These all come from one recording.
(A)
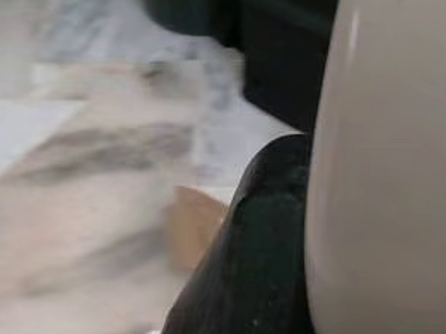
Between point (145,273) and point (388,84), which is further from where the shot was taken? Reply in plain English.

Farther: point (145,273)

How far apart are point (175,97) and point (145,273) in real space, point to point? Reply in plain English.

About 0.317 metres, straight-line.

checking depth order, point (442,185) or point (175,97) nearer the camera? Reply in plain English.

Point (442,185) is closest.

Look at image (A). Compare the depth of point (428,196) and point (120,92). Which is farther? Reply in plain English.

It's point (120,92).

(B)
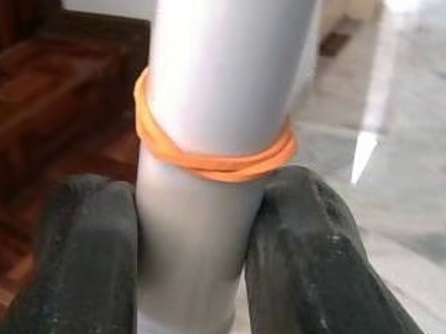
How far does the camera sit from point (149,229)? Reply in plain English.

Around 0.087 metres.

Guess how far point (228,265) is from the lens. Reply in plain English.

Close to 0.095 metres.

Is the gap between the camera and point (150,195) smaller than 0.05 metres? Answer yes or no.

no

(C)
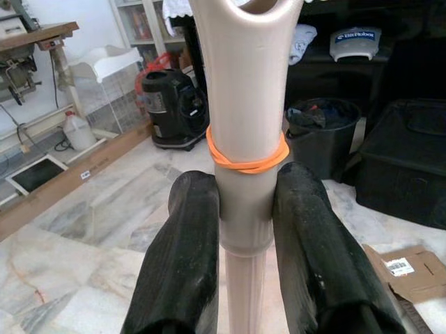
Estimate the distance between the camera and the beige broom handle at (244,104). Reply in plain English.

That's 0.071 metres.

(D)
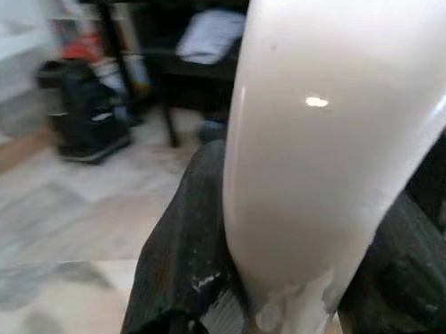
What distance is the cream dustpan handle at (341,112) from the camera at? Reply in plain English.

Close to 0.070 metres.

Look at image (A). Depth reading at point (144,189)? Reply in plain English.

Close to 0.937 metres.

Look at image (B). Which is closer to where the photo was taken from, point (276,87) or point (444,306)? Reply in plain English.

Point (276,87) sits closer.

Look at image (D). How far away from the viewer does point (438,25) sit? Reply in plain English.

Looks like 0.061 metres.

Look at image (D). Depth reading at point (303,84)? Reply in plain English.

0.071 metres.

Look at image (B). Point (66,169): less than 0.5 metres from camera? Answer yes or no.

no

